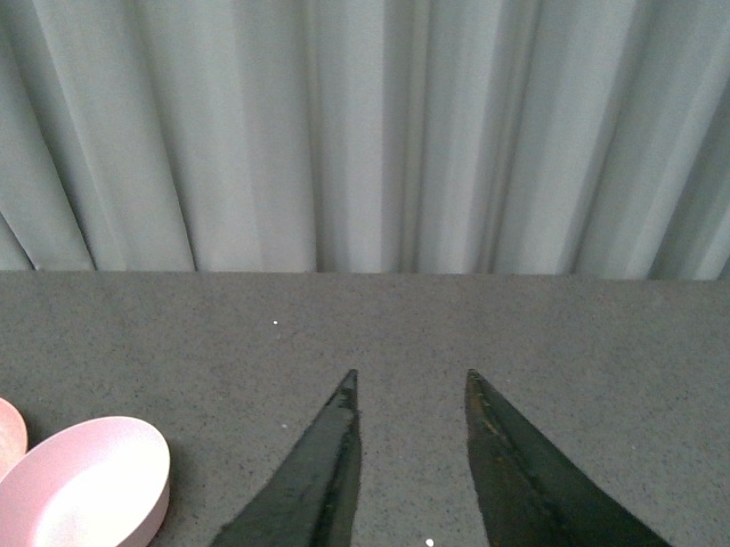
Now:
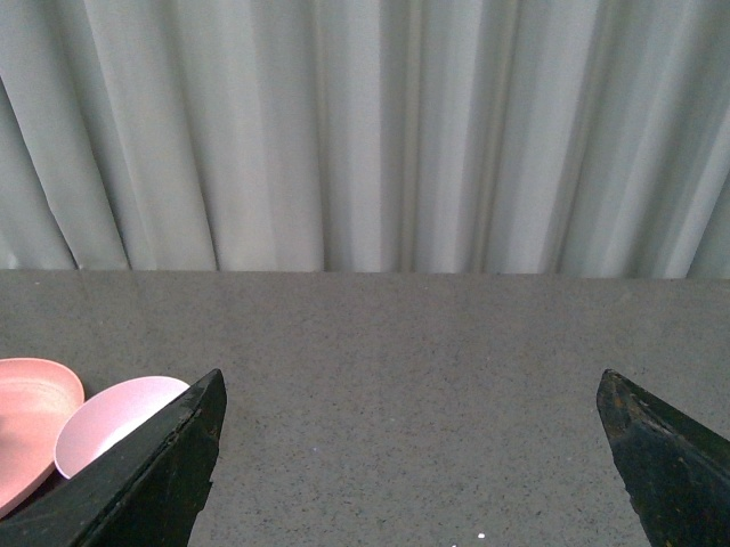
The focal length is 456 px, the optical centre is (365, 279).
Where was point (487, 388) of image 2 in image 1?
hidden
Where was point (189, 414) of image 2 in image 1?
on the gripper
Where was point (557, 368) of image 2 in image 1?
[588, 393]
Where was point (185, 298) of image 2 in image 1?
[157, 305]
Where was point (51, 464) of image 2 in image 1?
out of view
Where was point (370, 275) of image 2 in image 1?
[368, 276]
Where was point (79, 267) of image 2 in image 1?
[35, 267]
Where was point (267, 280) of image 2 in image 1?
[252, 284]
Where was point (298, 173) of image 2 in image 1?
[286, 162]
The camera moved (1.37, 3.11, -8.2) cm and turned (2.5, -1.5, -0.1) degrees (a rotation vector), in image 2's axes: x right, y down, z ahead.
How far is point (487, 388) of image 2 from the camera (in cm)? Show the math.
In image 1: hidden, so can't triangulate
Depth: about 49.9 cm
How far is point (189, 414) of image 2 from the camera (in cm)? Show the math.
In image 1: it moves with the camera, so can't triangulate
Depth: about 8.2 cm
